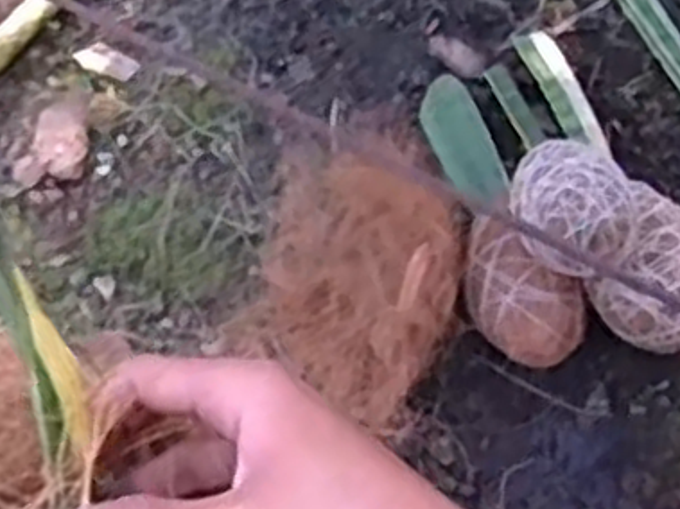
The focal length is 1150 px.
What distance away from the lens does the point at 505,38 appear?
844 millimetres

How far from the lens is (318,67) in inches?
33.23

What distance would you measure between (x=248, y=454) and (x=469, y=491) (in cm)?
34.2

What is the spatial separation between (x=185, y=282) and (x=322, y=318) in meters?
0.10

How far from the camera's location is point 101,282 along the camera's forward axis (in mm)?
760

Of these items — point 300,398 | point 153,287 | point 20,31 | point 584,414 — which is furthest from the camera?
point 20,31

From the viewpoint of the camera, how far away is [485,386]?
710 mm

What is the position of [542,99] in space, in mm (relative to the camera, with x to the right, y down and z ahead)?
(141, -108, 798)

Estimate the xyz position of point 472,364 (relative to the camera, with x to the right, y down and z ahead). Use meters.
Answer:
(0.083, 0.069, 0.722)

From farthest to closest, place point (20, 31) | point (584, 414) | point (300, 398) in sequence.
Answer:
point (20, 31), point (584, 414), point (300, 398)

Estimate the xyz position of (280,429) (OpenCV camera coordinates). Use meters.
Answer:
(-0.018, 0.052, 0.344)

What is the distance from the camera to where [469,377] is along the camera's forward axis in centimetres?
71.8

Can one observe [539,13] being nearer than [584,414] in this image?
No

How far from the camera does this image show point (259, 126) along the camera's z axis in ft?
2.67

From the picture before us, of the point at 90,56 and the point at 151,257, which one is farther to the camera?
the point at 90,56

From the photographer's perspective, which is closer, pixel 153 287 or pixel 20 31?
pixel 153 287

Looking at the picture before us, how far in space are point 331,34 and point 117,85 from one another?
0.16 metres

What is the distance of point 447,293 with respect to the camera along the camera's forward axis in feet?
2.20

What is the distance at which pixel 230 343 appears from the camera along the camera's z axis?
70.8 cm

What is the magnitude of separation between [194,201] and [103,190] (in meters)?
0.07

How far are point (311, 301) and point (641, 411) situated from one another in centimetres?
20.8

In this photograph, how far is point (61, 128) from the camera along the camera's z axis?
816 millimetres

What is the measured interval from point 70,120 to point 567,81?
353 mm
